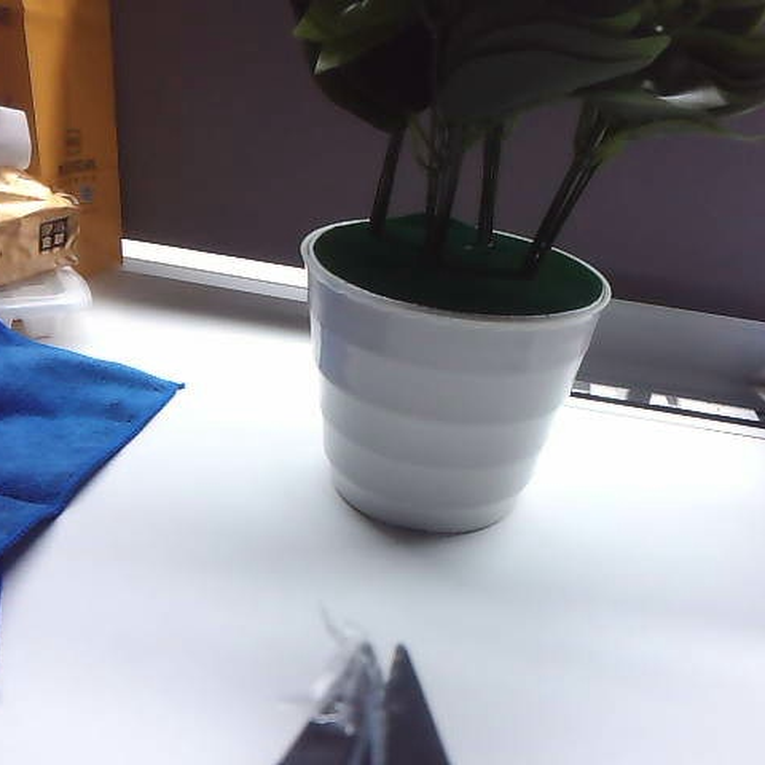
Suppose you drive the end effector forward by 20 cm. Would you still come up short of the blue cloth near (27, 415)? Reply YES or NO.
YES.

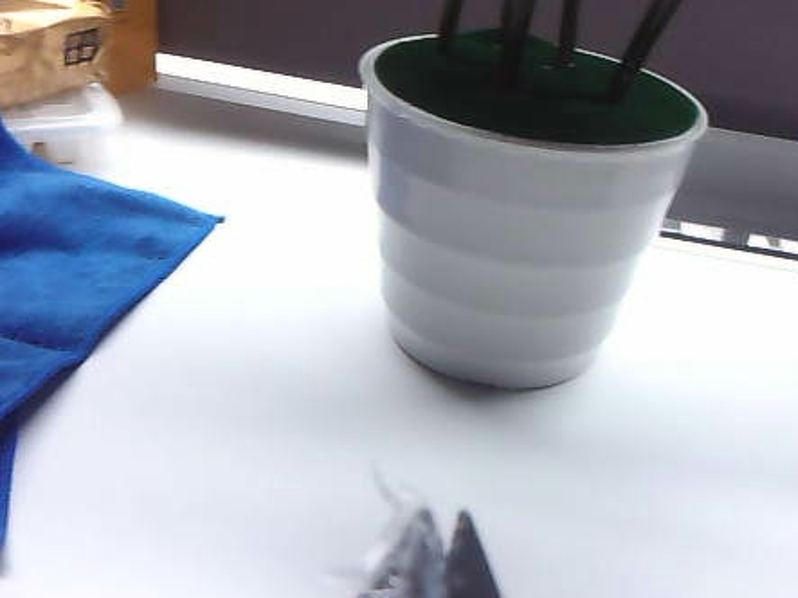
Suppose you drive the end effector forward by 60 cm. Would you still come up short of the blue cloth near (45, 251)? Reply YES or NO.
NO.

